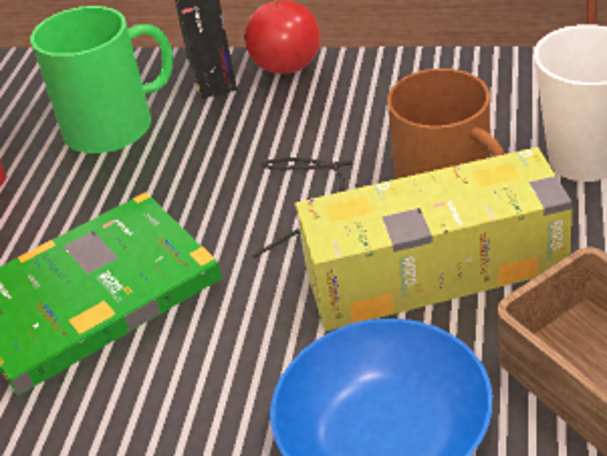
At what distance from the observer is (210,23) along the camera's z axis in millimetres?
1047

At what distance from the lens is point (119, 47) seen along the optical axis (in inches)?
39.40

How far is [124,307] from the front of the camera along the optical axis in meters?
0.86

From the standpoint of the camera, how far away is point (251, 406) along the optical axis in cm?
79.8

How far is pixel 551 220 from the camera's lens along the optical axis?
815mm

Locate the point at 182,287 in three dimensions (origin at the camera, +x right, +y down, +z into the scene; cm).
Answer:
(-9.5, 4.7, 88.0)

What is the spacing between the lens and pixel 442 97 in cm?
96.6

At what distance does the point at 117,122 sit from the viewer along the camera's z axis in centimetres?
103.6

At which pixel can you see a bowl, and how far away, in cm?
(382, 408), 77.5 cm

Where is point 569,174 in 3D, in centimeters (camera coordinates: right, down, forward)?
(23.4, -4.6, 93.2)

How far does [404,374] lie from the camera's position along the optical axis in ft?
2.59
